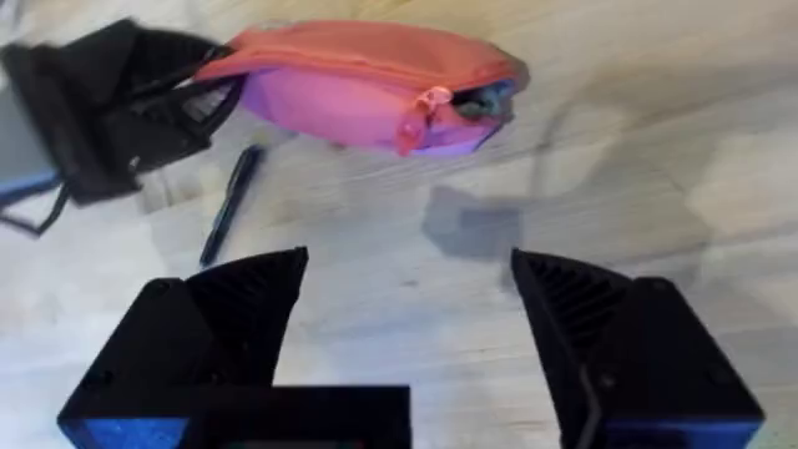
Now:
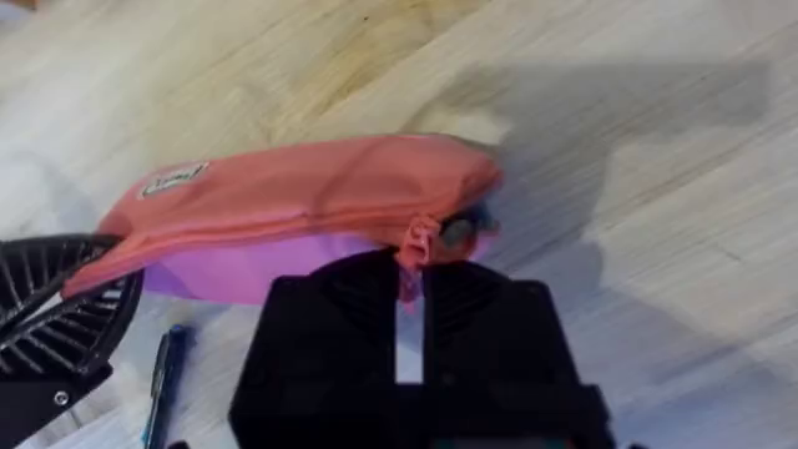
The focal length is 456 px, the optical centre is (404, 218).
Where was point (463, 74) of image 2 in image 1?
out of view
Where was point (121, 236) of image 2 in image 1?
[238, 49]
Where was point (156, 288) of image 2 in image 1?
[248, 104]
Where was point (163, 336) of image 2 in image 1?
[244, 151]
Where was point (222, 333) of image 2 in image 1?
[284, 159]
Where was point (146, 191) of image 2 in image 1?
[263, 27]
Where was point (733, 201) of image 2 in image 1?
[692, 144]
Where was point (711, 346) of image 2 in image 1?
[639, 252]
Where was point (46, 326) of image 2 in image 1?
[183, 97]
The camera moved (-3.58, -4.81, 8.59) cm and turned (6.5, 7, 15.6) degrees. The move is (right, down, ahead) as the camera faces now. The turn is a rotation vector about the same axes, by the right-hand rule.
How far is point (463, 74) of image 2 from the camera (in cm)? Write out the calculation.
Same point in image 1: out of view, so can't triangulate
Depth by eye ≈ 25.7 cm
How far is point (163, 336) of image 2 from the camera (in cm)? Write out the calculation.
Same point in image 1: (244, 151)
Lens distortion: small
With the camera's turn undone = (244, 151) rotated by (-6.5, -7, -15.6) degrees = (174, 256)
Disparity in y = 256 − 336 = -80 px
Pixels from centre = 256 − 218 = 38 px
Depth = (focal length × move down − pixels from centre × move ahead) ÷ disparity = (456 × (-4.81) − 38 × 8.59) ÷ (-80) = (-2193.36 − 326.42) ÷ (-80) = -2519.78 ÷ (-80) = 31.5 cm
